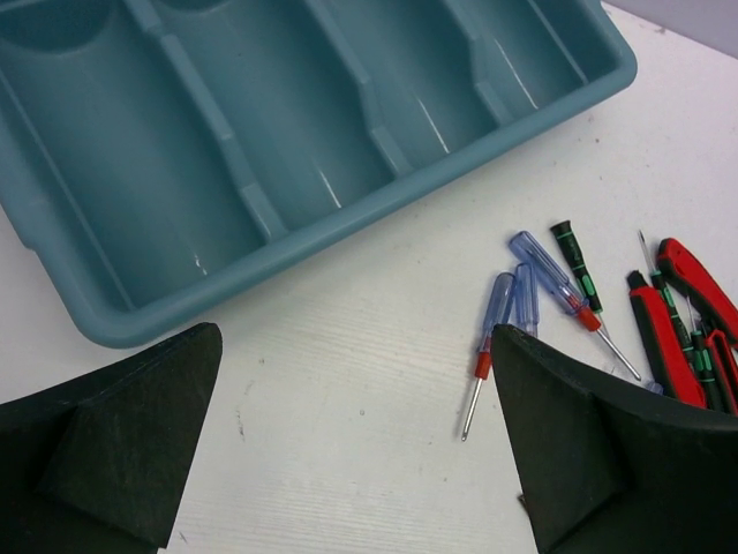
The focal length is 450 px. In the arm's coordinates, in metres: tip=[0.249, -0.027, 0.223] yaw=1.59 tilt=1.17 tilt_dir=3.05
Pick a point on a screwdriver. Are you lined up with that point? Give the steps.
Screwdriver: pixel (501, 299)
Spot straight below the gripper: (293, 378)
Offset right in the picture ≈ 0.183 m
Offset up in the picture ≈ 0.072 m
Picture right, in the arm's axes = (cos(yaw), sin(yaw)) = (cos(1.59), sin(1.59)) = (-0.019, 1.000)
Picture up, in the arm's axes = (-sin(yaw), cos(yaw)) = (-1.000, -0.019)
Move = offset right × picture right + offset up × picture up = 0.183 × (-0.019, 1.000) + 0.072 × (-1.000, -0.019) = (-0.075, 0.182) m
Goal = tip + move = (0.249, -0.027) + (-0.075, 0.182) = (0.174, 0.155) m
Length of the move = √((-0.075)² + 0.182²) = 0.197 m
Lined up (within 0.02 m)? 0.197 ≥ 0.02, so no
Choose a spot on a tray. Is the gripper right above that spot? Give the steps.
Tray: pixel (193, 144)
Spot straight below the gripper: (293, 378)
Offset right in the picture ≈ -0.093 m
Offset up in the picture ≈ 0.182 m
Picture right, in the arm's axes = (cos(yaw), sin(yaw)) = (cos(1.59), sin(1.59)) = (-0.019, 1.000)
Picture up, in the arm's axes = (-sin(yaw), cos(yaw)) = (-1.000, -0.019)
Move = offset right × picture right + offset up × picture up = -0.093 × (-0.019, 1.000) + 0.182 × (-1.000, -0.019) = (-0.180, -0.096) m
Goal = tip + move = (0.249, -0.027) + (-0.180, -0.096) = (0.069, -0.123) m
Length of the move = √((-0.180)² + (-0.096)²) = 0.204 m
Lined up (within 0.02 m)? 0.204 ≥ 0.02, so no
